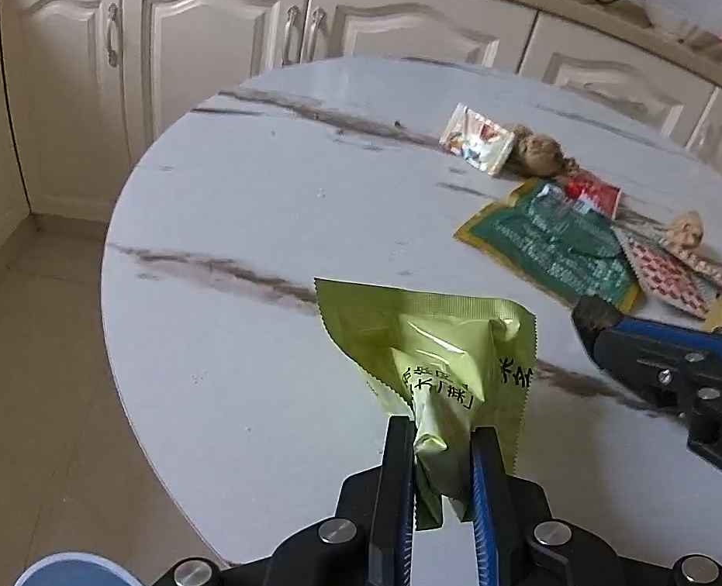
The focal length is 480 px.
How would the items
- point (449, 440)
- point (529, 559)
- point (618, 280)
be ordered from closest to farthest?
1. point (529, 559)
2. point (449, 440)
3. point (618, 280)

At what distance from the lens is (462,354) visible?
0.440 ft

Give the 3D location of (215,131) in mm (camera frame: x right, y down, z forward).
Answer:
(-121, -131, 383)

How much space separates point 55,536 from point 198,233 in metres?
0.849

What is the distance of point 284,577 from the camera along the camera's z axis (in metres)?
0.067

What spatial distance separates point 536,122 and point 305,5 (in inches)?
25.46

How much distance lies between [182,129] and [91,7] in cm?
91.2

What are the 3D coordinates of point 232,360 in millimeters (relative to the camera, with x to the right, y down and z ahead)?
(-61, 31, 228)

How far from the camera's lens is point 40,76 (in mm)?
1041

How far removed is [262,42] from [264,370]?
947 millimetres

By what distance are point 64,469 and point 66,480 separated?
28 millimetres

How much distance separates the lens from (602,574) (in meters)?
0.061

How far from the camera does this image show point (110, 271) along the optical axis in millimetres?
259

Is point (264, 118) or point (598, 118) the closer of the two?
point (264, 118)

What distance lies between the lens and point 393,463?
0.101 metres

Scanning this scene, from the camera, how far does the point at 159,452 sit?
0.626 feet

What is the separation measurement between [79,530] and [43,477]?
0.148 metres

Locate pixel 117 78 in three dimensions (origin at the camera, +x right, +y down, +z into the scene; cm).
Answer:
(-61.3, -52.3, 104.4)

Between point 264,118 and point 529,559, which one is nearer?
point 529,559

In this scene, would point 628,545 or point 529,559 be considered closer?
point 529,559

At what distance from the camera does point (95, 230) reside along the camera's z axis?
1.369 m

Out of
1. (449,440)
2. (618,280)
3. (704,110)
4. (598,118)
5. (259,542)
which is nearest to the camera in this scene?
(449,440)

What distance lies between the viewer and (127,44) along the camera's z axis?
98.0cm
